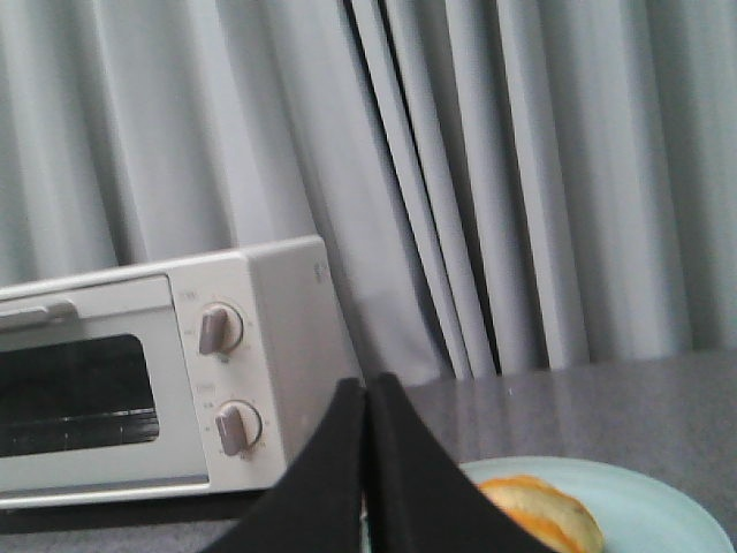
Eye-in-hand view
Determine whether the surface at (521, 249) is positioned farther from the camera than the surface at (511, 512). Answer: yes
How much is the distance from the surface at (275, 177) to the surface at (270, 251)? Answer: about 27.9 cm
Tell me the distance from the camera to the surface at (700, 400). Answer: about 51.7 cm
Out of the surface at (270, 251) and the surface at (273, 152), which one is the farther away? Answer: the surface at (273, 152)
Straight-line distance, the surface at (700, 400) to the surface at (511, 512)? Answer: about 31.5 cm
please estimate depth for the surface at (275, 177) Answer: about 72.2 cm
